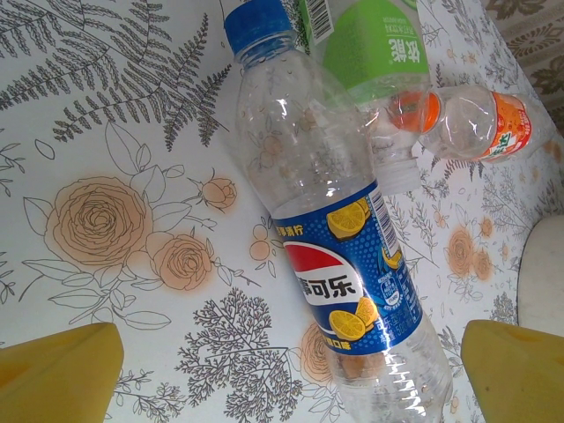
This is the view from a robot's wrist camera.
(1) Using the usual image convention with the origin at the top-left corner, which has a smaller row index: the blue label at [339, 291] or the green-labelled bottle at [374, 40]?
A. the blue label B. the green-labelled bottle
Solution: B
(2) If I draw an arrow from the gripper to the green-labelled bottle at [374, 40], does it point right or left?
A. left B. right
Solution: B
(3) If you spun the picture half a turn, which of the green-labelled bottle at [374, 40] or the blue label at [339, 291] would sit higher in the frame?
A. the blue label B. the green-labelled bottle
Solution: A
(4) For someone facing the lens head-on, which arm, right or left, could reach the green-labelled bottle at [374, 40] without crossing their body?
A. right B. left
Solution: B
